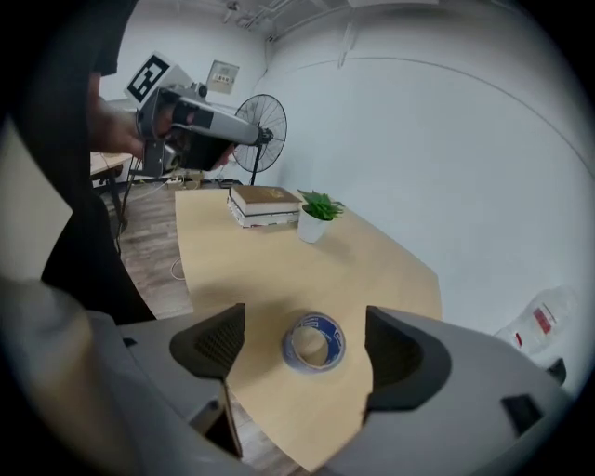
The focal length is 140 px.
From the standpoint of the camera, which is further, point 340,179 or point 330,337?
point 340,179

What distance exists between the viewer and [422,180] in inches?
27.90

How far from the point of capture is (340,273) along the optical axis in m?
0.395

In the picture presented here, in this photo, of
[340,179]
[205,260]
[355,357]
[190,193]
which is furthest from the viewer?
[340,179]

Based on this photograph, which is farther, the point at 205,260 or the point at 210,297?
the point at 205,260

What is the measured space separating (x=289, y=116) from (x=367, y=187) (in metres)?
1.365

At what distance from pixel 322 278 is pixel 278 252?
0.136 meters

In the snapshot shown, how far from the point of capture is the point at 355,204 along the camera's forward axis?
1.099m

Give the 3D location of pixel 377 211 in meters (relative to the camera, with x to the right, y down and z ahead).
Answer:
(0.593, -0.195, 0.973)

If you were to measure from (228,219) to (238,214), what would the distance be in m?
0.039

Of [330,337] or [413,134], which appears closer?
[330,337]

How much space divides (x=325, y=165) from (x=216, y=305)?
136.0 centimetres

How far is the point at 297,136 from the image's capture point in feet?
4.652

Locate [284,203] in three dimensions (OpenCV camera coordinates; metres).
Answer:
(-0.052, -0.117, 0.471)

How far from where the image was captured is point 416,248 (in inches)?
31.57

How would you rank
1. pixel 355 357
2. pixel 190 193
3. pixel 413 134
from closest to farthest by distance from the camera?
pixel 355 357, pixel 190 193, pixel 413 134

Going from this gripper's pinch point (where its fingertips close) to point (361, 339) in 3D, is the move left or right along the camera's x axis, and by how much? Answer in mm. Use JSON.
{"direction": "right", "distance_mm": 135}

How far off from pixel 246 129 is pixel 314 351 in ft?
1.103

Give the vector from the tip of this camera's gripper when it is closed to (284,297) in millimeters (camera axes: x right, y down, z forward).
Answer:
(-23, 70, 168)

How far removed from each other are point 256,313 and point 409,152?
1199 mm

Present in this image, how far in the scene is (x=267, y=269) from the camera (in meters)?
0.320

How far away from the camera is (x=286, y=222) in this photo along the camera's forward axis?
53.1 centimetres

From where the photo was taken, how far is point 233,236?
1.209 ft

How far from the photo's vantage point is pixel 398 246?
788 mm

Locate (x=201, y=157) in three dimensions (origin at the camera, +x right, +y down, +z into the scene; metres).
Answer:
(-0.127, -0.103, 0.146)

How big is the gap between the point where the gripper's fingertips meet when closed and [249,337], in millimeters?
152

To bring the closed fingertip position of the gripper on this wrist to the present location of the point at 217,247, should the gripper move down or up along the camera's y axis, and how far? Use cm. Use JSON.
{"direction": "up", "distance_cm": 2.7}
